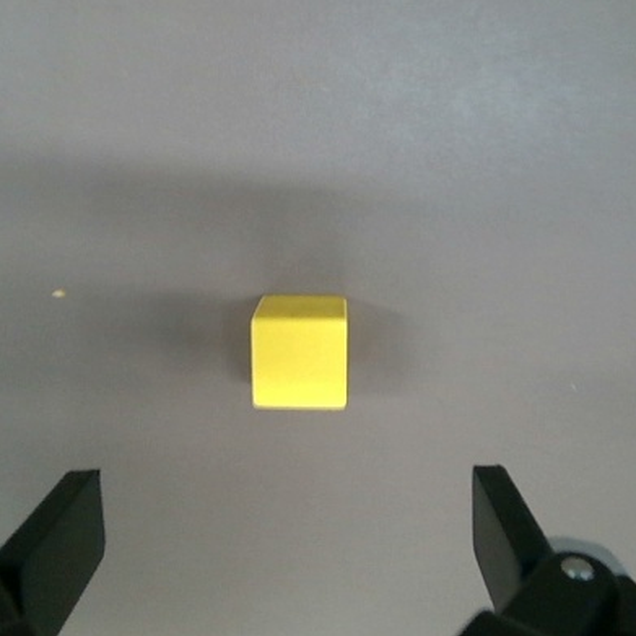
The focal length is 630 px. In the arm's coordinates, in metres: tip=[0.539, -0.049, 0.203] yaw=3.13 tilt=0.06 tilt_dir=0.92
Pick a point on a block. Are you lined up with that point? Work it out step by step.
Block: at (298, 352)
Going straight down, the gripper lands at: (315, 319)
Error right in the image ≈ -0.009 m
Error up in the image ≈ -0.015 m
Image right, in the arm's axes = (cos(yaw), sin(yaw)) = (cos(3.13), sin(3.13)) = (-1.000, 0.012)
Image up, in the arm's axes = (-sin(yaw), cos(yaw)) = (-0.012, -1.000)
Move = error right × image right + error up × image up = -0.009 × (-1.000, 0.012) + (-0.015) × (-0.012, -1.000) = (0.009, 0.015) m
Target = tip + move = (0.539, -0.049) + (0.009, 0.015) = (0.548, -0.034) m
Length of the move = √(0.009² + 0.015²) = 0.017 m
Lined up (within 0.02 m)? 0.017 < 0.02, so yes
